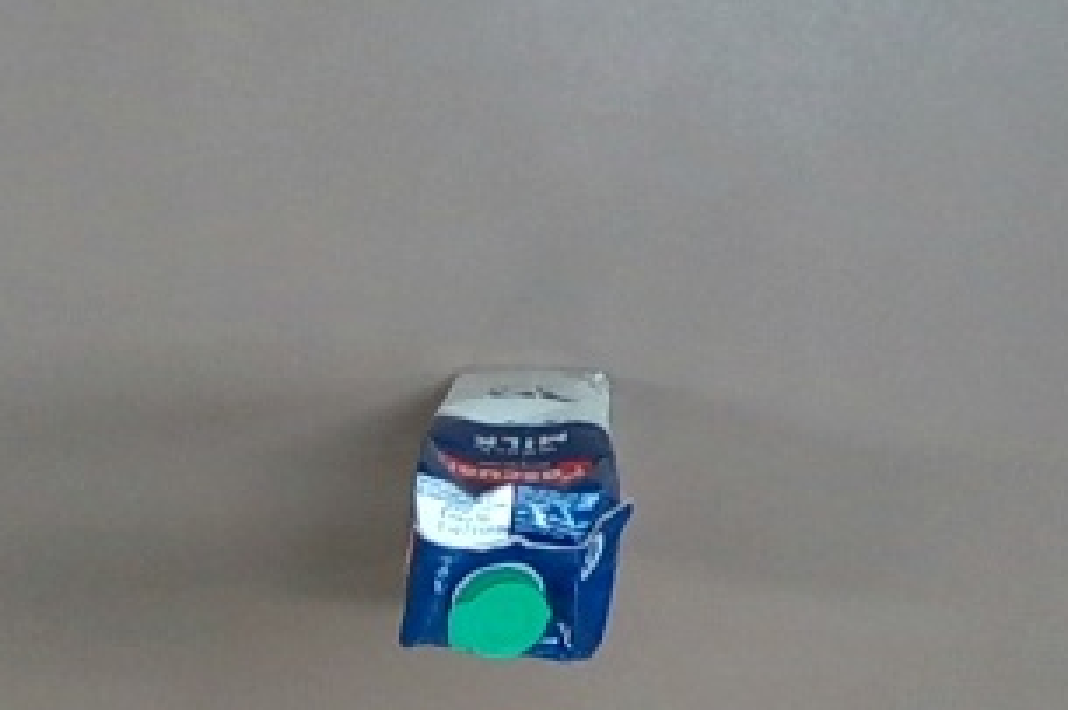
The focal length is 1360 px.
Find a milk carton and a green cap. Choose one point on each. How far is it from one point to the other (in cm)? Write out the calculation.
Milk carton: pixel (519, 505), depth: about 44.9 cm
Green cap: pixel (495, 620), depth: about 45.3 cm
Gap across the image: about 4.0 cm
Depth gap = 45.3 - 44.9 = 0.4 cm
Total distance = sqrt(gap across the image^2 + depth gap^2) = sqrt(4.0^2 + 0.4^2) = 4.0 cm
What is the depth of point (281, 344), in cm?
64.8
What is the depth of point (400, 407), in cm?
64.9
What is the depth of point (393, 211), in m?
0.637
